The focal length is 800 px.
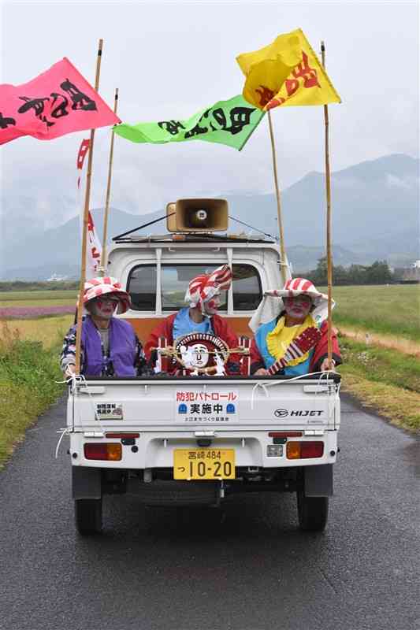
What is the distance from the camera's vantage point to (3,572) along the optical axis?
15.7ft

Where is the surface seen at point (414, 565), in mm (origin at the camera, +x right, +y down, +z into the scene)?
(1244, 1524, 4840)

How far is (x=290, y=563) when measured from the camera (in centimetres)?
492

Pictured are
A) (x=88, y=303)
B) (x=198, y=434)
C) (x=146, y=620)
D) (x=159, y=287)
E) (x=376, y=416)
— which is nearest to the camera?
(x=146, y=620)

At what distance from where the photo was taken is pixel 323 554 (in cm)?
510

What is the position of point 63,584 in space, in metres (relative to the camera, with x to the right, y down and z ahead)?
(-0.84, 1.54, 4.54)

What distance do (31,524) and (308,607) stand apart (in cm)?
246

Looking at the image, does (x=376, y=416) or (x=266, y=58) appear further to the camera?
(x=376, y=416)

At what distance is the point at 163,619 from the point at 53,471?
3772mm

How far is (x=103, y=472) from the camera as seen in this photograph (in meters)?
5.25

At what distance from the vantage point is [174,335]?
6.27 m

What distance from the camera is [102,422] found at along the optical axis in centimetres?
479

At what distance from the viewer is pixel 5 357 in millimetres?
14336

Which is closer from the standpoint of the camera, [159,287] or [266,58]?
[266,58]

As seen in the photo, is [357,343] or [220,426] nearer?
[220,426]

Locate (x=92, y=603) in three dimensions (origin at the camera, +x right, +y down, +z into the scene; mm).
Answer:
(-626, 1540, 4250)

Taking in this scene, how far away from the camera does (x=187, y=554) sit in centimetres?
515

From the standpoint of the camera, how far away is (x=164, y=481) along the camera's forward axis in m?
5.07

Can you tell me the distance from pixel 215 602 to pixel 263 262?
411 centimetres

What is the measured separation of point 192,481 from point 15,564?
1.20 metres

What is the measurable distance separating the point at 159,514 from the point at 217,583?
176 centimetres

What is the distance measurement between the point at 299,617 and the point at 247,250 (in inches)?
169

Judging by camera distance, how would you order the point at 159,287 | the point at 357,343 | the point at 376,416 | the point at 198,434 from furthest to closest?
the point at 357,343, the point at 376,416, the point at 159,287, the point at 198,434
